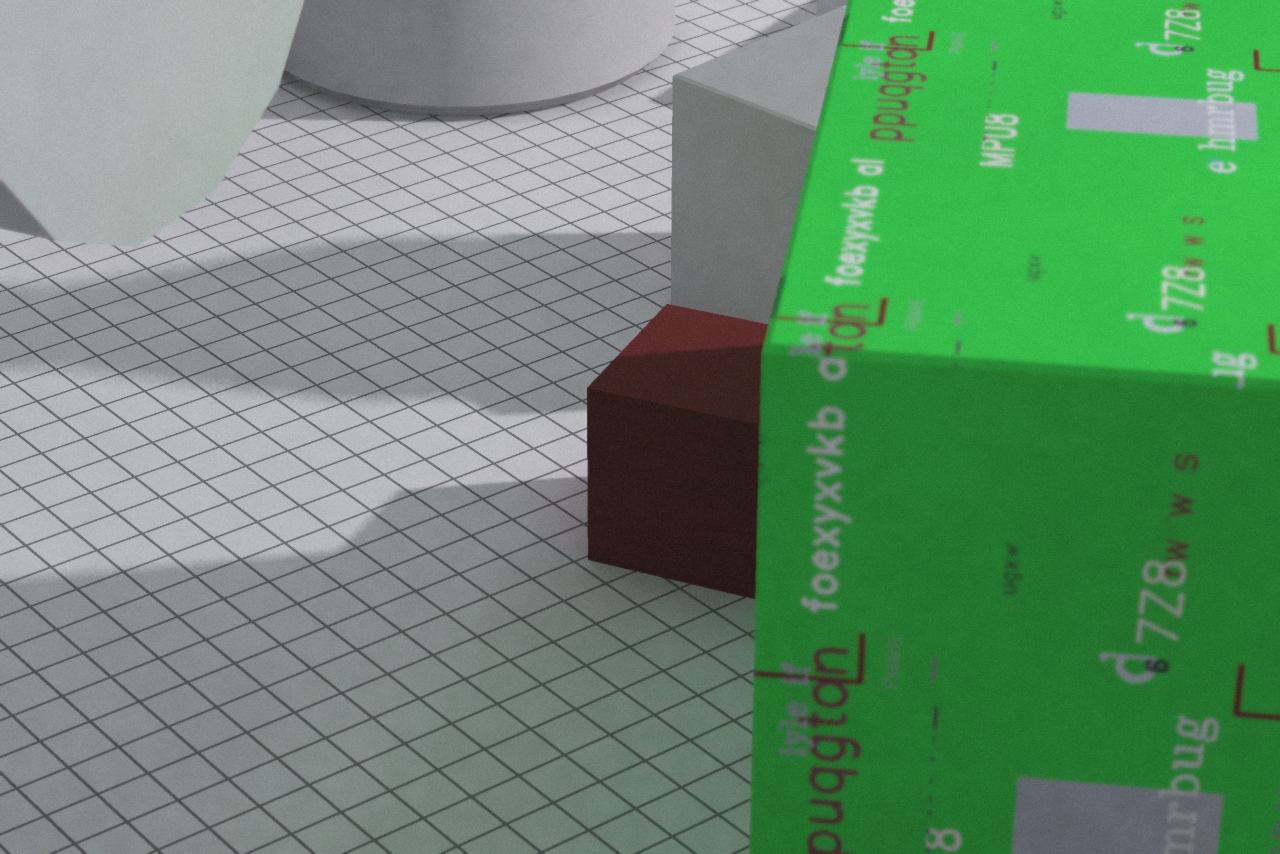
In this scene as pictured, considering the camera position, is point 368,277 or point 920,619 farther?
point 368,277

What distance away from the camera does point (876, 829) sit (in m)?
0.346

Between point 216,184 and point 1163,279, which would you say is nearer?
point 1163,279

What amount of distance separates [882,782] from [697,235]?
1.024ft

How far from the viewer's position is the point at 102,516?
586 millimetres

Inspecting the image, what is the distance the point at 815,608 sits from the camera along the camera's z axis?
334 mm

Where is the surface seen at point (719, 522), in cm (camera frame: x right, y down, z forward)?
(1.4, 1.7, 55.7)

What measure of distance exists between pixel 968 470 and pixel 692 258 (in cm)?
32.9

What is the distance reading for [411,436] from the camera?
2.009 ft

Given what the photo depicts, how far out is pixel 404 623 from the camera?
554mm

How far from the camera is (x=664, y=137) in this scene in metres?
0.735

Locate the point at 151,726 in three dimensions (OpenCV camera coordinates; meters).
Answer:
(-0.081, 0.050, 0.527)

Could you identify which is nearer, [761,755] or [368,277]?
[761,755]

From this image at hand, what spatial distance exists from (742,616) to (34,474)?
14.1 centimetres

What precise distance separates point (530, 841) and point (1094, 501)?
197mm

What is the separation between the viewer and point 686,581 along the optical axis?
566 millimetres

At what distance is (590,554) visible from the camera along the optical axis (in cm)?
57.2
